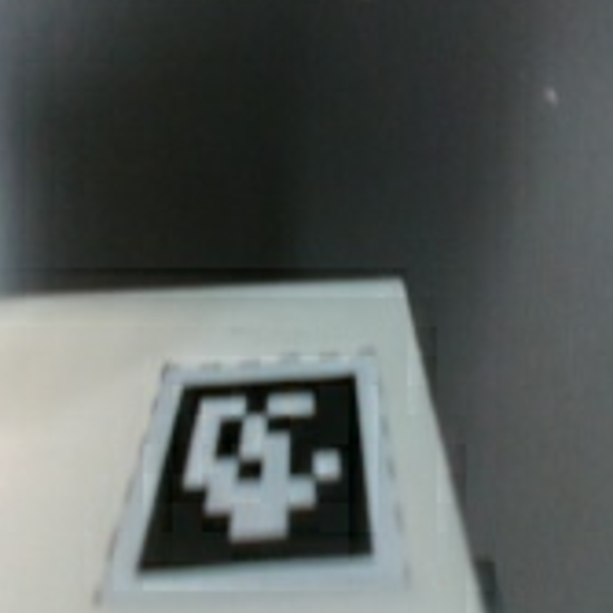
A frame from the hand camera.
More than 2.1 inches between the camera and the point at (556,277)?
Yes
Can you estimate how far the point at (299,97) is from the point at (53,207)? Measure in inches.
2.0
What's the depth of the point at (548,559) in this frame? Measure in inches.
5.4
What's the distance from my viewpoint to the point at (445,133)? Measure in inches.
4.7
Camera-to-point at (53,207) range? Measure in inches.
4.7
